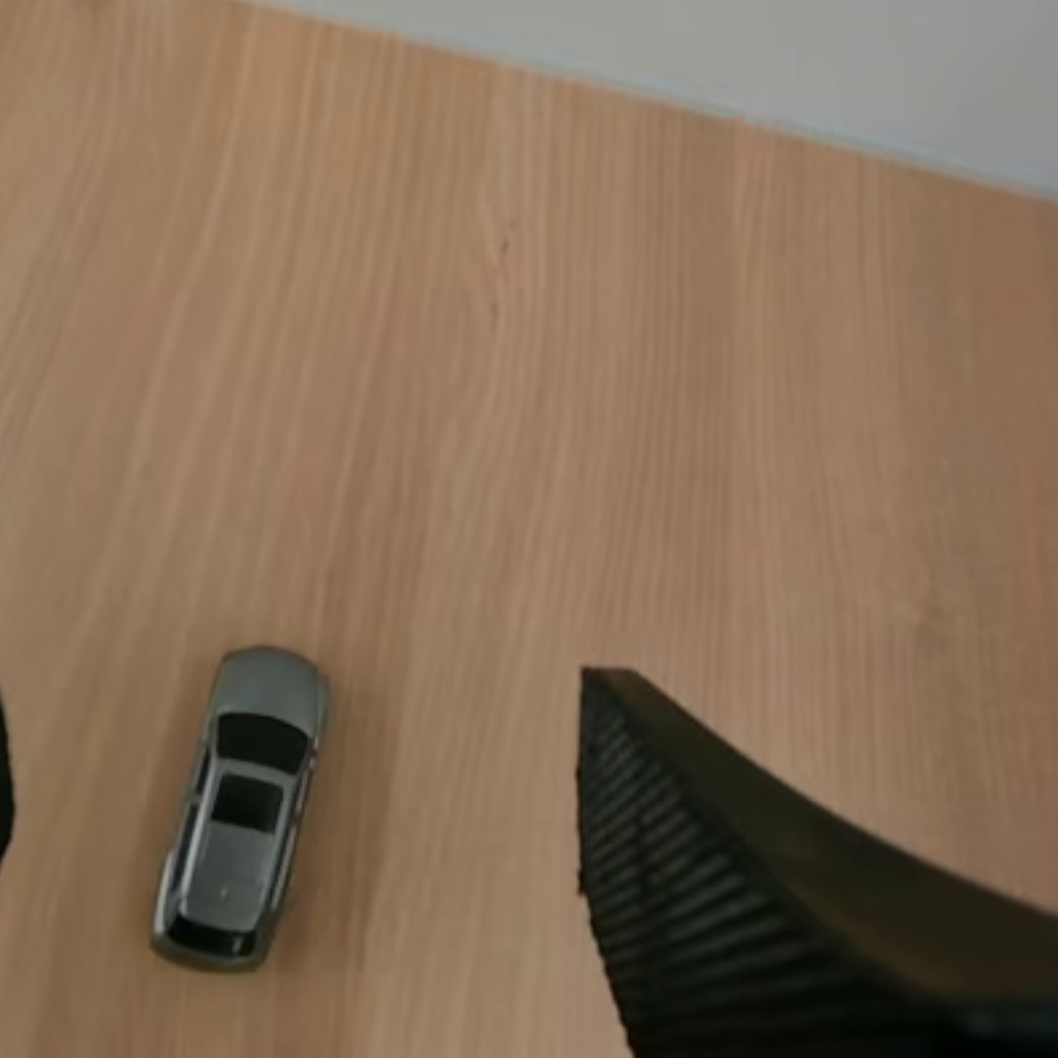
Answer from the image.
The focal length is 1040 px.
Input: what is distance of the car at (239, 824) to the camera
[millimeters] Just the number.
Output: 212
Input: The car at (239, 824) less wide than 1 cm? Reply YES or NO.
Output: NO
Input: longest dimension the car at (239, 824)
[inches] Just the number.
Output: 2.6
